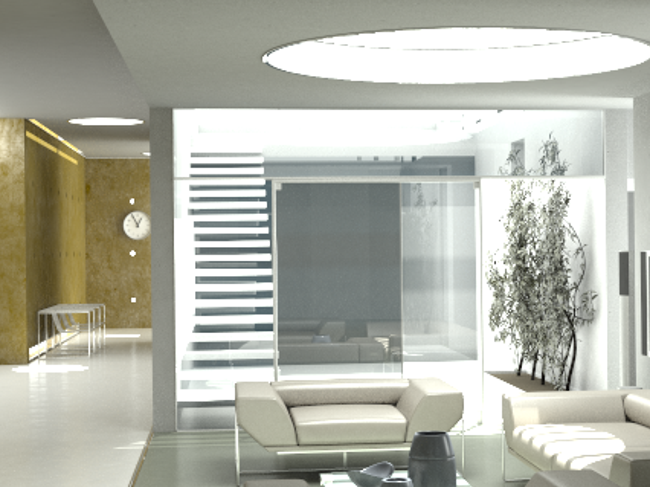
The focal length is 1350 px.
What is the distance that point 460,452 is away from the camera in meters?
9.92

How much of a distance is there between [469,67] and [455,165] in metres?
2.01

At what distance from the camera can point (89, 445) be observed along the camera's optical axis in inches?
421

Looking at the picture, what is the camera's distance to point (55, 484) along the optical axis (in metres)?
8.91

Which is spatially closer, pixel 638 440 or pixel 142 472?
pixel 638 440

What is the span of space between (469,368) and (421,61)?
3063 mm

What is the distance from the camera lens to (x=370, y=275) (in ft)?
37.6

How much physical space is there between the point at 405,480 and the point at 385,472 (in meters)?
0.44

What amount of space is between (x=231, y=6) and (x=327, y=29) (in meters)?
0.85

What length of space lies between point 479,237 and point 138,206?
15.6 metres

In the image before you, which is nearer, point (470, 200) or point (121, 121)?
point (470, 200)

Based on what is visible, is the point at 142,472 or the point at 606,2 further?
the point at 142,472

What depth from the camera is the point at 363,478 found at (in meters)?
7.26

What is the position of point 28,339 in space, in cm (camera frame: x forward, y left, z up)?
(1850, 399, -130)

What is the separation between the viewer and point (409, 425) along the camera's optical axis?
876cm

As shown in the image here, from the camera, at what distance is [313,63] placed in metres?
9.24

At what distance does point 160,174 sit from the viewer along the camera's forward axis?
1138 centimetres

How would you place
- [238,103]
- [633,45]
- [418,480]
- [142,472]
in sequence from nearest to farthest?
[418,480] < [633,45] < [142,472] < [238,103]

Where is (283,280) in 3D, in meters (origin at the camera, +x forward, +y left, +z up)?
(11.41, 0.35, -0.31)

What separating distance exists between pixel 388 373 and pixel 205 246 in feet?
6.16

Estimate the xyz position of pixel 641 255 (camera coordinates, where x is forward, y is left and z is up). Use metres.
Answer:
(9.91, -2.35, -0.09)

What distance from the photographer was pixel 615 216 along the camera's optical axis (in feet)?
38.3

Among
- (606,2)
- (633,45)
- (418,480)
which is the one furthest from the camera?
(633,45)
